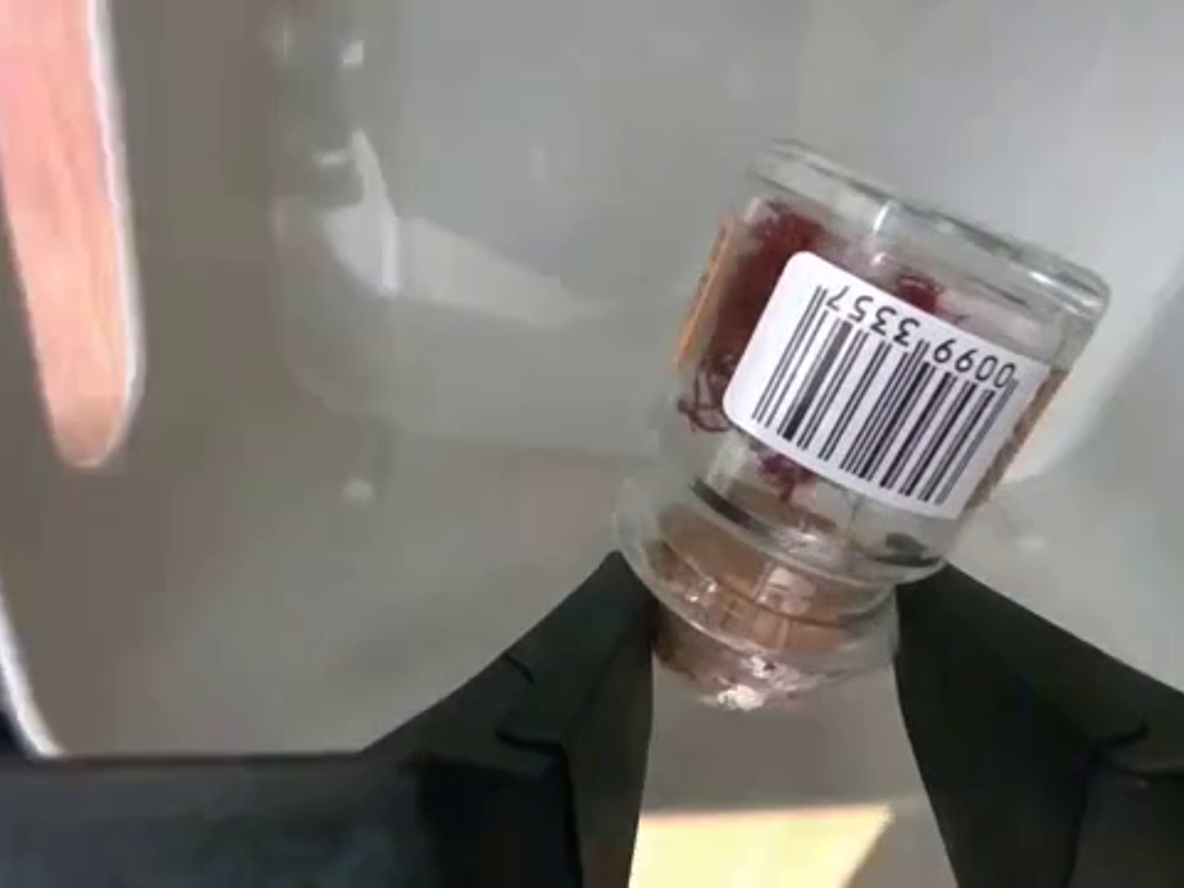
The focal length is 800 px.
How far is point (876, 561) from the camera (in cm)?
8.3
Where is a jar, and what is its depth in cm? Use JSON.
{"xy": [889, 329], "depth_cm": 7.2}
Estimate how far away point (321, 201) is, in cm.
13.2
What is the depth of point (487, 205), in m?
0.138
